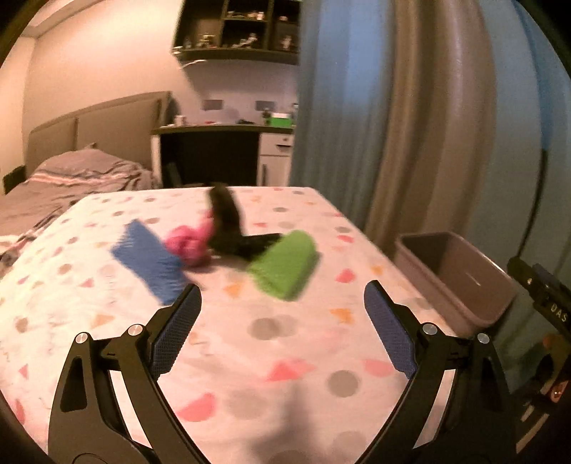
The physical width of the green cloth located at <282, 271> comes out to 6.9 cm.
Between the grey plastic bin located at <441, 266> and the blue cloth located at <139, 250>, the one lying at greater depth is the grey plastic bin.
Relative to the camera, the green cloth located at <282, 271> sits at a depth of 26.2 cm.
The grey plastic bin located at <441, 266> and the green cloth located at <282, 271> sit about 41.0 cm from each other.
